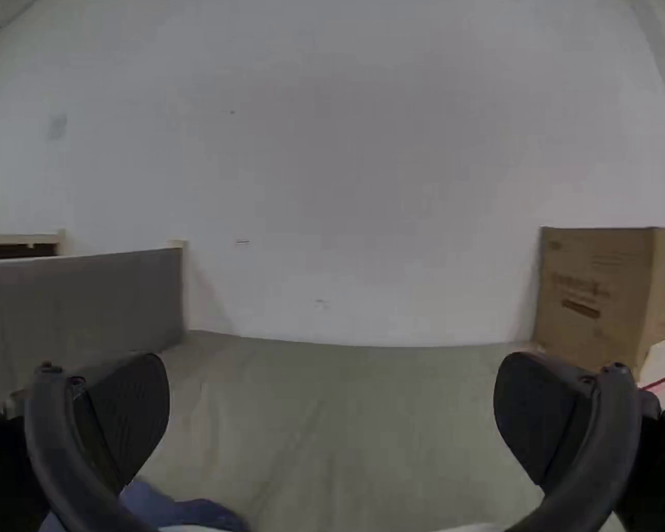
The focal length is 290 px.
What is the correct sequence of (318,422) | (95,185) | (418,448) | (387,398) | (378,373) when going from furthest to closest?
(95,185) → (378,373) → (387,398) → (318,422) → (418,448)

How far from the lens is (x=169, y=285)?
102.2cm

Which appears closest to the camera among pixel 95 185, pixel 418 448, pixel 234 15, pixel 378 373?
pixel 418 448

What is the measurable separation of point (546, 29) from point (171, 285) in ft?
7.140

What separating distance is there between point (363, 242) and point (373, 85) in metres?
0.647

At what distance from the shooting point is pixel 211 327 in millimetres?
1198

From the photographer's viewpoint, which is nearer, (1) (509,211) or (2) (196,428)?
(2) (196,428)

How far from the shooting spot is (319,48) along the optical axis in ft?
3.332

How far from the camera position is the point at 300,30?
1.007 metres

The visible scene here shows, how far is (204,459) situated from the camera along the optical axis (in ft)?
1.532

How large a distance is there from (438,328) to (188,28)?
6.097ft

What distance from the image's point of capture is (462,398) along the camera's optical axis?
72.4 centimetres

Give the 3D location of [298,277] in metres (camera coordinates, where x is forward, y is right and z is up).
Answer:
(1.145, -0.134, -0.045)

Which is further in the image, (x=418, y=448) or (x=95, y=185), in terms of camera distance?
(x=95, y=185)

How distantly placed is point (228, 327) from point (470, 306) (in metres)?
1.005

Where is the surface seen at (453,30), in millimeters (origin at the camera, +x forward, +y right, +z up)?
(958, 568, 1046)

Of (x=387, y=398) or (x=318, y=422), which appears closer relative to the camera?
(x=318, y=422)

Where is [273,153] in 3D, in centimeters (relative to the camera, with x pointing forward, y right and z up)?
(108.9, -23.5, 44.2)

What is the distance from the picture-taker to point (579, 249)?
0.815 metres

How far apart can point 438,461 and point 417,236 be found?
2.628ft

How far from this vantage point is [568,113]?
95.7 centimetres

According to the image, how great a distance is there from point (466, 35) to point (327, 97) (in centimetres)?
74.5

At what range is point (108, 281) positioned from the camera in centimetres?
68.2
